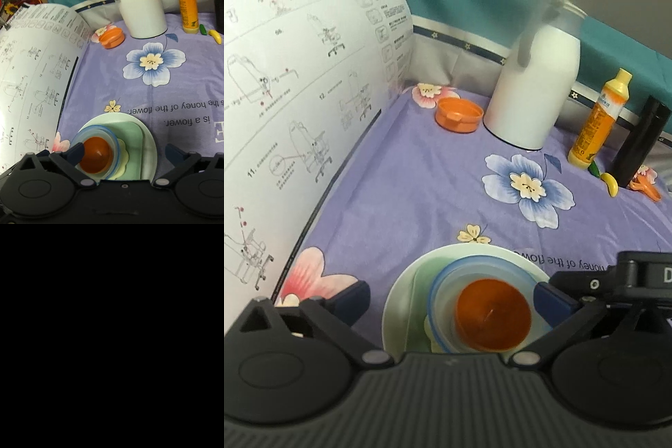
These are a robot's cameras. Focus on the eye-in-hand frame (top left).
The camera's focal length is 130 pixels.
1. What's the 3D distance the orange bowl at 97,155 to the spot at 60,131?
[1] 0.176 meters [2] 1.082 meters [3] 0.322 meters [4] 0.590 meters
[1]
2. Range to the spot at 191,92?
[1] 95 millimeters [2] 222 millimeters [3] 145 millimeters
[2]
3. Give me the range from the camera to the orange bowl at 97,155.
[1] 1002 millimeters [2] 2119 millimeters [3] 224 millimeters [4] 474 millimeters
[3]
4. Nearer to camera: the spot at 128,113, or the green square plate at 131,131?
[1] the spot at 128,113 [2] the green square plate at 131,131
[2]
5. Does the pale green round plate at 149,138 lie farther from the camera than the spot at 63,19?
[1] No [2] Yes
[1]
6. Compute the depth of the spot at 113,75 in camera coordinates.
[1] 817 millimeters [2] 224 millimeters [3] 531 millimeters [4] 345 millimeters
[4]
